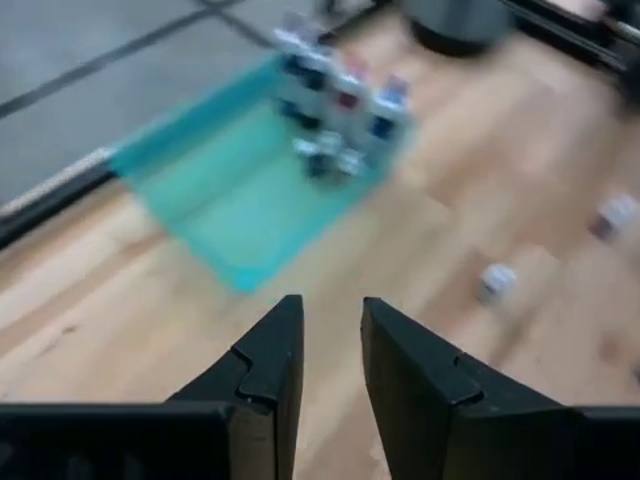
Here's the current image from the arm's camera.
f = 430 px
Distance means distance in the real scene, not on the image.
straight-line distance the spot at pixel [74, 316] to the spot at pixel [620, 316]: 510mm
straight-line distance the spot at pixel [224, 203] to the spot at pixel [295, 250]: 92mm
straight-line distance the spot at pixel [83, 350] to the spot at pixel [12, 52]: 2010mm
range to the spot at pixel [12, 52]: 1768mm
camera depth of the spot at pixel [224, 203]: 450mm
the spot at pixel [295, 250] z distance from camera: 429mm
